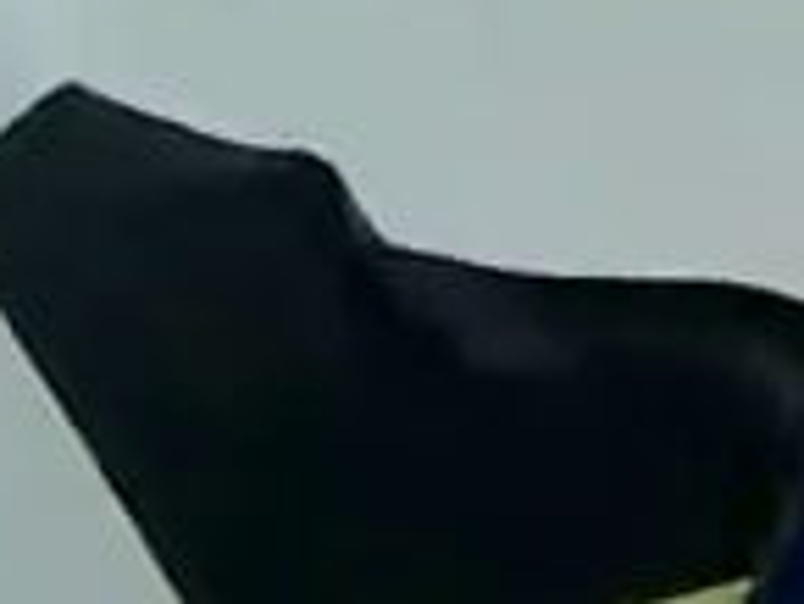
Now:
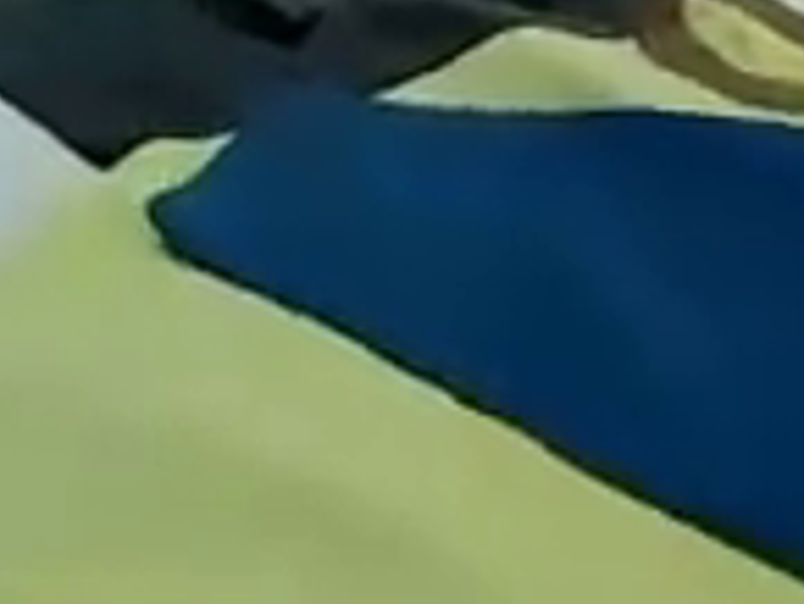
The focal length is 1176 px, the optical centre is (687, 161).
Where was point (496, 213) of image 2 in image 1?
out of view
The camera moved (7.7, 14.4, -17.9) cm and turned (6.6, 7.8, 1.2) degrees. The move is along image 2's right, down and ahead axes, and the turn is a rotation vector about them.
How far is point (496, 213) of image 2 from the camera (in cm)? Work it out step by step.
In image 1: out of view, so can't triangulate
Depth by eye ~ 33.3 cm
